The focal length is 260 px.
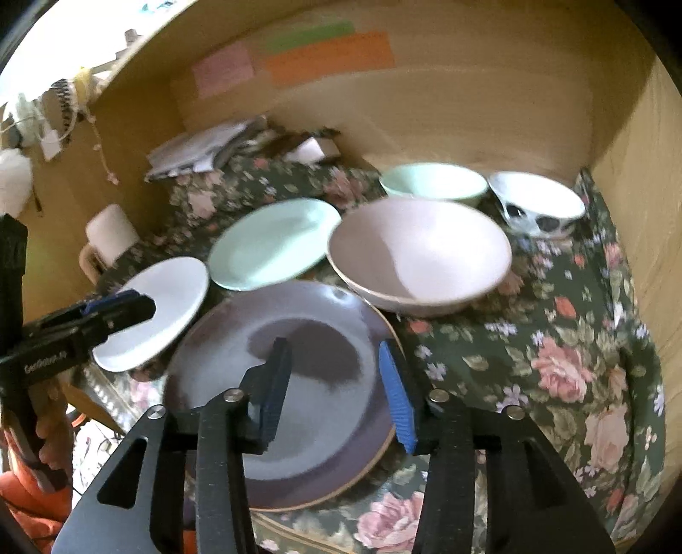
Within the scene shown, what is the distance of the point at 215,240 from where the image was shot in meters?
0.390

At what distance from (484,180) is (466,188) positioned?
3.5 centimetres

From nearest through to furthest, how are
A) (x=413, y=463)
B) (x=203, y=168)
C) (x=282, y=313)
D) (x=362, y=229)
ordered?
(x=413, y=463) → (x=282, y=313) → (x=362, y=229) → (x=203, y=168)

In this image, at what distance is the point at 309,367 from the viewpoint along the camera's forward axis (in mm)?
198

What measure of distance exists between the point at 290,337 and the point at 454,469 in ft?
0.618

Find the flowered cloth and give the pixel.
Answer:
(567,341)

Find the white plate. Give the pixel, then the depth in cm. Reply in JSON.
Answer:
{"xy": [171, 298], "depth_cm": 30.3}

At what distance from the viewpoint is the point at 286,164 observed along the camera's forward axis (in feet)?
1.141

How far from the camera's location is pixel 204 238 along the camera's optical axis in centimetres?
40.4

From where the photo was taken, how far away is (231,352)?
0.721 feet

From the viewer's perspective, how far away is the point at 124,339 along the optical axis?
0.851 ft

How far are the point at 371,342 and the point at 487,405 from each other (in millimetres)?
99

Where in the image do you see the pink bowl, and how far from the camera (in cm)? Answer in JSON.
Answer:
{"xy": [418, 252], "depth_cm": 26.2}

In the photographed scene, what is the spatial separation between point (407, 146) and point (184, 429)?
43.3 cm

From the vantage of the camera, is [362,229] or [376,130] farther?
[376,130]

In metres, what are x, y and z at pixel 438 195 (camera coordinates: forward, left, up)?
(0.362, -0.158, 0.132)

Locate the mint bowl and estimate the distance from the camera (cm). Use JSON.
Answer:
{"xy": [435, 181], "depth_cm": 36.2}

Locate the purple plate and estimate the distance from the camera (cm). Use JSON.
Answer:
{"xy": [299, 384], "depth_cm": 18.9}

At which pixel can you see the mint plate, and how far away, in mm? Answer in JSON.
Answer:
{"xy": [273, 243], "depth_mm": 348}

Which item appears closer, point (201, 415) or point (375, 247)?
point (201, 415)

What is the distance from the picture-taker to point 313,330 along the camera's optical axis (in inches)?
8.71

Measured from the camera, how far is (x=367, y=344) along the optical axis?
0.197m

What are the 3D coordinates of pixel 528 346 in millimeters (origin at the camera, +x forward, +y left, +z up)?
(165, -156, -51)
